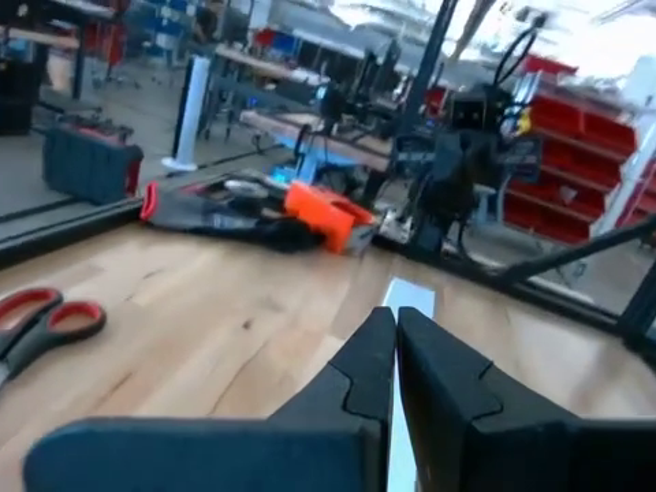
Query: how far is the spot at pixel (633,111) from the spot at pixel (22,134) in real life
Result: ~559.3 cm
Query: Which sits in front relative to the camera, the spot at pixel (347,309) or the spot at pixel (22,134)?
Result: the spot at pixel (347,309)
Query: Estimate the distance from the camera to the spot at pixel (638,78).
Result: ~402.5 cm
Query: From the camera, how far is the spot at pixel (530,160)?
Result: ~53.9 cm
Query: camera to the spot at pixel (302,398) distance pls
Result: ~6.1 cm
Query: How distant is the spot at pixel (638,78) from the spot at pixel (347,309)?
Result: ~487.1 cm
